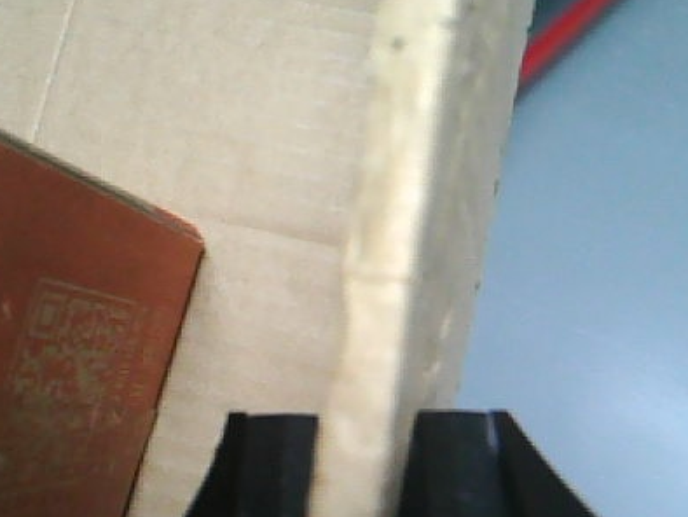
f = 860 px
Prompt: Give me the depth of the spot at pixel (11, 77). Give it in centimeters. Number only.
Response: 29.2

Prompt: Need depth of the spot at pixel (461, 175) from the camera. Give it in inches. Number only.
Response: 4.9

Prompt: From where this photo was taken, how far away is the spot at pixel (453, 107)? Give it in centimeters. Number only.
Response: 11.0

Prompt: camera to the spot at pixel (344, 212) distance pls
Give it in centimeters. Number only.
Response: 26.9

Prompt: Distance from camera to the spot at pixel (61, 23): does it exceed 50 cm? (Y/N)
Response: N

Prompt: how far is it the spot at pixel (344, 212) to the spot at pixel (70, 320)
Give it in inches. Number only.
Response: 4.0

